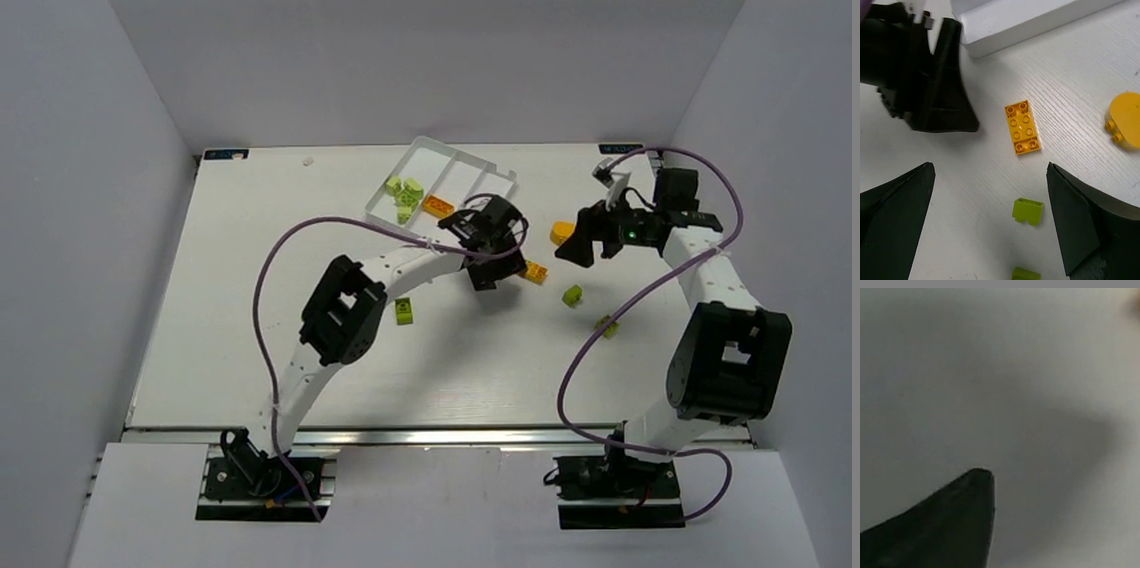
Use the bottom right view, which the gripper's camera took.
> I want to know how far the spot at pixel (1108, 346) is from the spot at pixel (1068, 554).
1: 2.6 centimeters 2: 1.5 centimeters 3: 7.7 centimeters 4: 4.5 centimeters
3
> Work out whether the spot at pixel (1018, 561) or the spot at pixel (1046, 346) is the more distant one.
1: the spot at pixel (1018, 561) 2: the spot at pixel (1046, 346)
1
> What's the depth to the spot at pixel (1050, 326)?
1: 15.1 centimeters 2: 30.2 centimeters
1
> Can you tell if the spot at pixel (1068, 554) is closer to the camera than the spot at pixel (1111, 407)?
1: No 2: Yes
1
